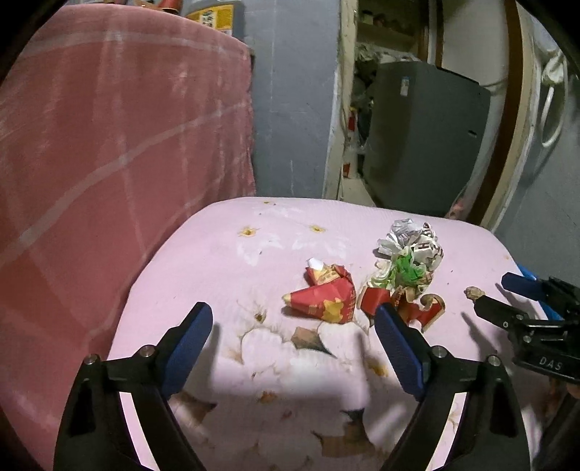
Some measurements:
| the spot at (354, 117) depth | 1.285 m |
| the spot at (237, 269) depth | 0.176 m |
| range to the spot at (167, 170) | 0.203 m |
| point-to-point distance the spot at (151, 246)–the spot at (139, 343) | 0.112 m |
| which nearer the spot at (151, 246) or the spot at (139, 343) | the spot at (139, 343) |
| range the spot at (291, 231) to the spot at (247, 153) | 0.325 m |
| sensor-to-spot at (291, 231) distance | 0.213 m |
